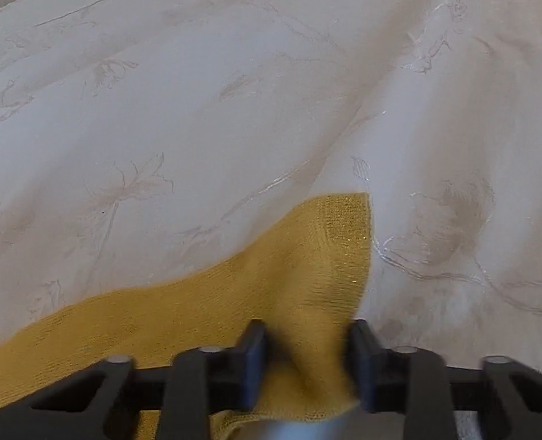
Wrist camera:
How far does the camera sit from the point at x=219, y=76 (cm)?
Roughly 28.3 centimeters
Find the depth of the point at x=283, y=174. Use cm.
Roughly 21.2 centimeters
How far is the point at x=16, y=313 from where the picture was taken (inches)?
Roughly 7.5 inches
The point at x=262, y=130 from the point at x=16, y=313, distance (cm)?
Roughly 16.8 centimeters
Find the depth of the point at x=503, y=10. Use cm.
Roughly 27.9 centimeters
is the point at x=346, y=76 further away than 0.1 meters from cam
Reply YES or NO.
YES
